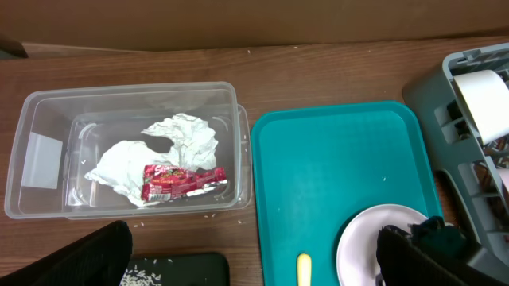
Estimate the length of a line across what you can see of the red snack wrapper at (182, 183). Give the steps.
Physical size ≈ 13.0 cm
Edge pixels: (144, 183), (225, 183)
Size in pixels = 225 − 144 = 81 px
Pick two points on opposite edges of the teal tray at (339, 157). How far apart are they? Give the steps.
Physical size ≈ 30.4 cm
Edge pixels: (256, 202), (434, 185)
Size in pixels = √((434 − 256)² + (202 − 185)²) = 179 px
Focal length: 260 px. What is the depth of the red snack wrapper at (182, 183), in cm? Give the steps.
Distance from the camera = focal length × physical size ÷ size in pixels = 260 × 13.0 ÷ 81 = 41.7 cm
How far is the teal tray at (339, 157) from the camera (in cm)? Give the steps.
Distance from the camera = focal length × physical size ÷ size in pixels = 260 × 30.4 ÷ 179 = 44.2 cm
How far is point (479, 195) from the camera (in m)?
0.382
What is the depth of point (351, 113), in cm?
48.1
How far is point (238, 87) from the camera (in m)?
0.499
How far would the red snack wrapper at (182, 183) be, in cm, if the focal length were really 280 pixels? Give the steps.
Distance from the camera = focal length × physical size ÷ size in pixels = 280 × 13.0 ÷ 81 = 44.9 cm
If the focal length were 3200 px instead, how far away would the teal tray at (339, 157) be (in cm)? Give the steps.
Distance from the camera = focal length × physical size ÷ size in pixels = 3200 × 30.4 ÷ 179 = 543.5 cm
